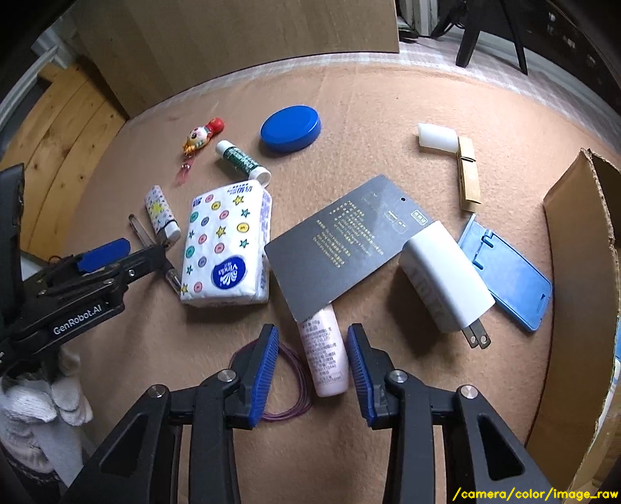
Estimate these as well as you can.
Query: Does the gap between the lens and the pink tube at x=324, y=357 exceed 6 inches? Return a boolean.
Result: False
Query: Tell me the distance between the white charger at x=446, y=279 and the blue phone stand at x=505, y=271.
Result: 2.3 inches
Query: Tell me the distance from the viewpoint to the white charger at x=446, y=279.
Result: 3.5 inches
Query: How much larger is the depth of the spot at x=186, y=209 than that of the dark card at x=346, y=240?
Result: 2.0 inches
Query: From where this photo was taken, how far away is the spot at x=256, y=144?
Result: 7.2 inches
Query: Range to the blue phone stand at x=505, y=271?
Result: 4.2 inches
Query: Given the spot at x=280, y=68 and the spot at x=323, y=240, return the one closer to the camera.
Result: The spot at x=323, y=240
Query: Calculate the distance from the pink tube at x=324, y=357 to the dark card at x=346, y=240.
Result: 2.5 inches
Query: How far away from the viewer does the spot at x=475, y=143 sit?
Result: 5.3 inches
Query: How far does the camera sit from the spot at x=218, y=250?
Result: 5.0 inches
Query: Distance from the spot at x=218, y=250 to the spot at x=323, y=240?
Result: 2.3 inches
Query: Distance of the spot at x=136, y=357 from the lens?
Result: 6.2 inches
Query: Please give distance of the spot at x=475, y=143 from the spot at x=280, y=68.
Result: 9.8 inches
